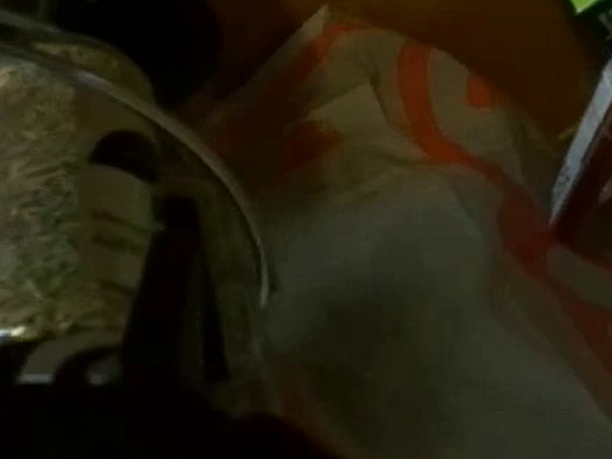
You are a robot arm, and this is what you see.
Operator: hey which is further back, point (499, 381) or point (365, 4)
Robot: point (365, 4)
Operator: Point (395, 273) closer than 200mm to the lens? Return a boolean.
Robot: False
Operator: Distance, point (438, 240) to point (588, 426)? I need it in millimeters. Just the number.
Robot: 72
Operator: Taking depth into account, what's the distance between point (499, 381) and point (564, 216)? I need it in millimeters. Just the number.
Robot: 80
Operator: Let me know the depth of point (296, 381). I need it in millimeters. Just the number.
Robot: 324
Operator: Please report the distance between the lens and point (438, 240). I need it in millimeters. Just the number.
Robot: 320
